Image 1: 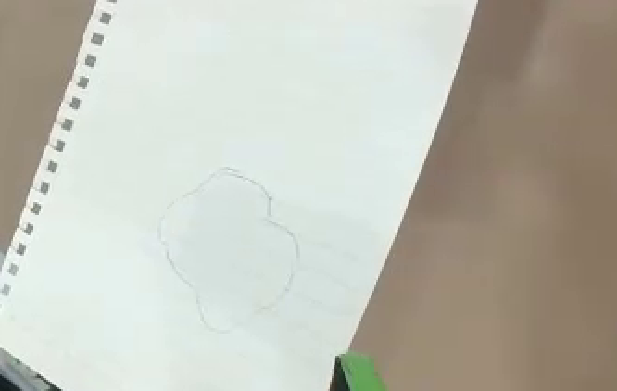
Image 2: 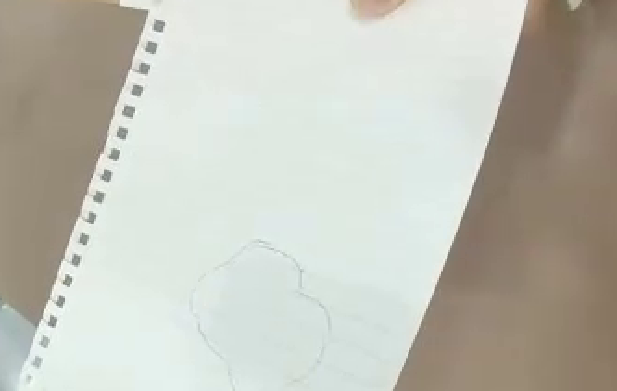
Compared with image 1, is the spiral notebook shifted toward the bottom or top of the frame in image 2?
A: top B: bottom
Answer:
B
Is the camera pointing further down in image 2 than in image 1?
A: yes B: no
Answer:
B
